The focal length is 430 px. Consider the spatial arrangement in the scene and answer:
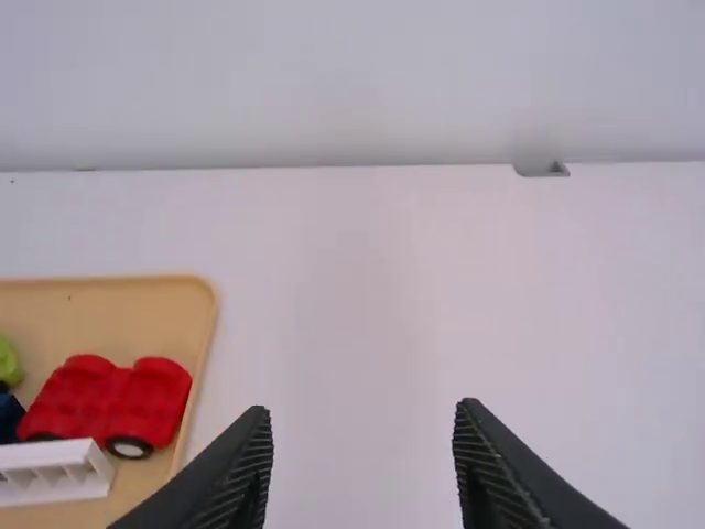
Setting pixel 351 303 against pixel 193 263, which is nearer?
pixel 351 303

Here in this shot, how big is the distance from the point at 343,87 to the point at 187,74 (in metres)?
0.175

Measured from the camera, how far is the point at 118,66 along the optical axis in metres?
0.471

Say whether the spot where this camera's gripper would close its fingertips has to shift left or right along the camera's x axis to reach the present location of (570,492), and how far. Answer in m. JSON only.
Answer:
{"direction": "right", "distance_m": 0.028}

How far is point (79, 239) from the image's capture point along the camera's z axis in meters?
0.431

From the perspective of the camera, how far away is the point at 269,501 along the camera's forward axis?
0.850ft

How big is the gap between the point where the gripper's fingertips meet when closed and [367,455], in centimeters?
20.5

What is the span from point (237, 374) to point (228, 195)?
0.786ft

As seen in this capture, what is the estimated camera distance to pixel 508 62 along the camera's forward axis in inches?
19.03

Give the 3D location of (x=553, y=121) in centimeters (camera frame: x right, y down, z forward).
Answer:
(23.9, -18.4, 53.4)

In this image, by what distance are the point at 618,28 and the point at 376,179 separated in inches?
12.13

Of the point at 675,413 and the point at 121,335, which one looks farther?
the point at 121,335

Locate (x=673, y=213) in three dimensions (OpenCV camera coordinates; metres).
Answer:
(0.345, -0.061, 0.472)

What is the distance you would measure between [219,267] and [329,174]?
187mm

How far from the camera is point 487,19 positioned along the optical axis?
453 millimetres

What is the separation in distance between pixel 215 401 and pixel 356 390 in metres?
0.101

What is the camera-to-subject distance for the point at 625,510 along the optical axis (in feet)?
0.845

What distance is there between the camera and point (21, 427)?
0.860 feet

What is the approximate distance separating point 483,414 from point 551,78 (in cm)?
52.3

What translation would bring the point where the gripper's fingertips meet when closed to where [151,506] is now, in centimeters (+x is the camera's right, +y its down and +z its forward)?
(-2.8, -0.3, -3.9)

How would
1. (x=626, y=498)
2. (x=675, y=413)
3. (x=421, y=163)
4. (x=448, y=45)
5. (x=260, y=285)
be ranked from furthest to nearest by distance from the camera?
(x=421, y=163) → (x=448, y=45) → (x=260, y=285) → (x=675, y=413) → (x=626, y=498)

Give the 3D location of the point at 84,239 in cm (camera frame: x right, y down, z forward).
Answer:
(-28.1, -2.9, 43.1)

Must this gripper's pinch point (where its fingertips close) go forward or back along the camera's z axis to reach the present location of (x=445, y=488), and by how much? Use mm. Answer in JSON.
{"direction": "forward", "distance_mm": 171}

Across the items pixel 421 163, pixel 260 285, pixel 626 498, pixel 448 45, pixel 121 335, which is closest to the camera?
pixel 626 498

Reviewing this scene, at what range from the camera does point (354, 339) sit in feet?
1.134

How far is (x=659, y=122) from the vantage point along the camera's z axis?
54.0 cm

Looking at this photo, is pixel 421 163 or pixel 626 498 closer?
pixel 626 498
